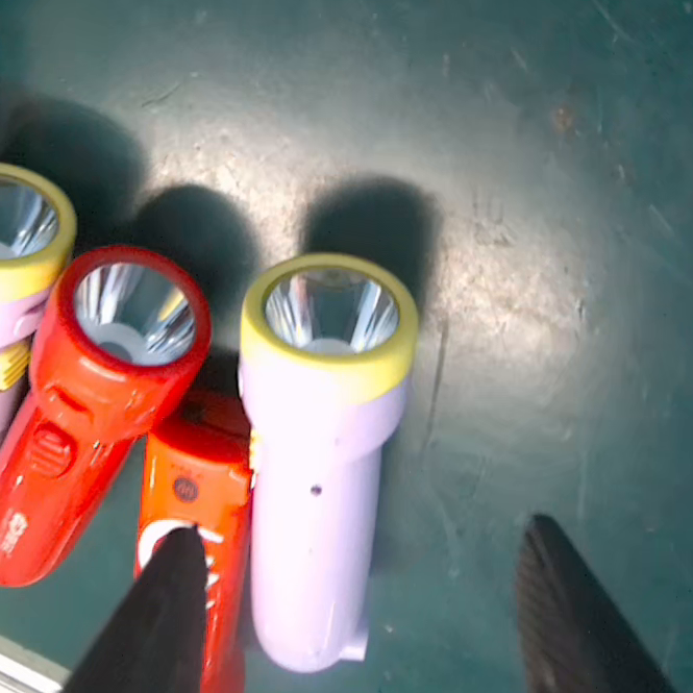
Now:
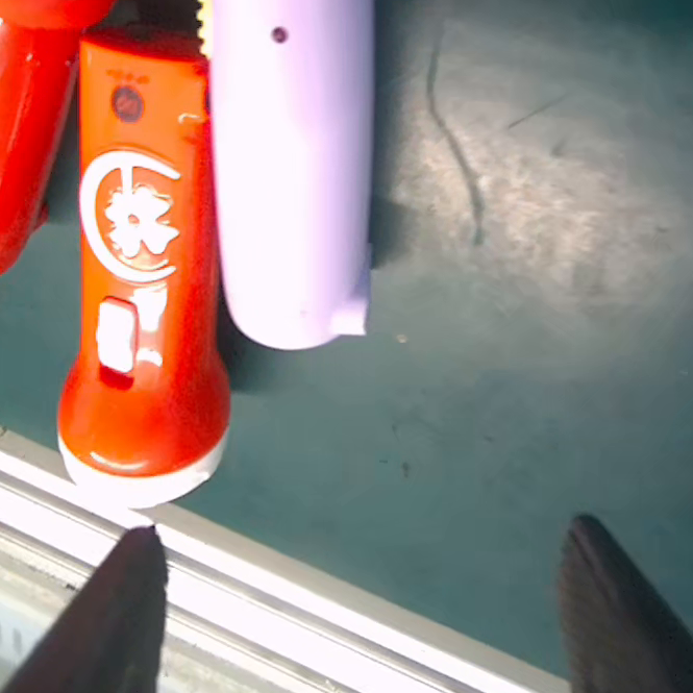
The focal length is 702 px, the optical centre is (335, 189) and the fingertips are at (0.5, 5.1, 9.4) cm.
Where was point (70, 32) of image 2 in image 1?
[140, 434]
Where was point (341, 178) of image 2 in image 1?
[352, 570]
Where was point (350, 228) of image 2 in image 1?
[357, 597]
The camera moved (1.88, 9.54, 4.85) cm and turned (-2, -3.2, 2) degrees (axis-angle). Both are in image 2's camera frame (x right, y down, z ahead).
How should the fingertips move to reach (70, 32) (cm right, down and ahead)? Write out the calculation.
In image 1: (140, 434)
Lens distortion: small, but non-square pixels can throw off triangulation
Depth by eye: about 16.8 cm
Right of the camera: about -6.4 cm
Down from the camera: about -3.5 cm
Offset = (right, down, depth) - fingertips = (-6.4, -3.5, 16.8) - (0.5, 5.1, 9.4) = (-6.9, -8.6, 7.4) cm
If I closed now, would that point be between the fingertips? no
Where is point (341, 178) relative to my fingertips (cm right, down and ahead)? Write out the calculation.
In image 1: (352, 570)
Lens distortion: small, but non-square pixels can throw off triangulation
Depth by eye: about 15.7 cm
Right of the camera = (x - centre x) * depth / focal length = (341 - 335) * 15.7 / 702 = 0.1 cm
Down from the camera = (y - centre y) * depth / focal length = (178 - 189) * 15.7 / 702 = -0.2 cm
Offset = (right, down, depth) - fingertips = (0.1, -0.2, 15.7) - (0.5, 5.1, 9.4) = (-0.4, -5.3, 6.3) cm
If I closed now, would that point be between the fingertips? no
